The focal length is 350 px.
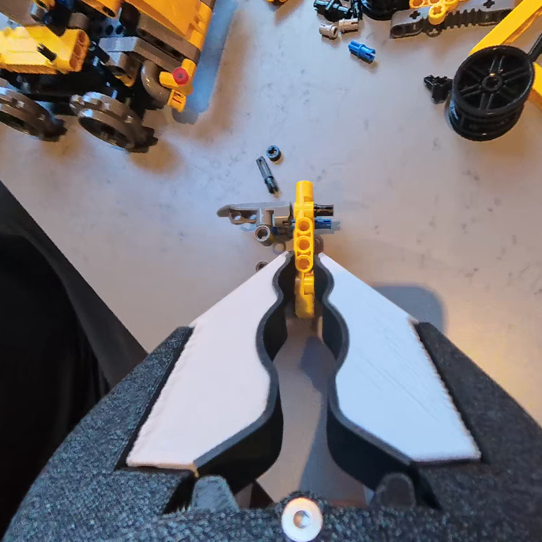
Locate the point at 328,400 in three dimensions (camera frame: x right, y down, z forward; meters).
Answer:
(0.013, 0.029, 0.074)

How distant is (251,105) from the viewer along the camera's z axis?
8.37 inches

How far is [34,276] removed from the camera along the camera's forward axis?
0.34 meters

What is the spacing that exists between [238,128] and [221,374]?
0.551 feet

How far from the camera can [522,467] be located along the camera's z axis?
0.06 metres

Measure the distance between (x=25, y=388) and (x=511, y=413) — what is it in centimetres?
31.7

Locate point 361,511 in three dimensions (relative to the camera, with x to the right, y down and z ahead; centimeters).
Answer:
(1.4, 3.6, 4.9)

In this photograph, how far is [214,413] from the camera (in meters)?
0.07

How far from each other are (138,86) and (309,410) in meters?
0.21

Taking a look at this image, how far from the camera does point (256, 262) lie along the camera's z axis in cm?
19.0

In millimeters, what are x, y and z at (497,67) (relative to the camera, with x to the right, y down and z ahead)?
(94, -83, 143)

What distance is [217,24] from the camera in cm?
23.5

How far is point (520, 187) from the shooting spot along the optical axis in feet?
0.48

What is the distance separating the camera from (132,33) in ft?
0.70

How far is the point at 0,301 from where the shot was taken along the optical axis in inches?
11.91

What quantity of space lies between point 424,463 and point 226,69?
232mm
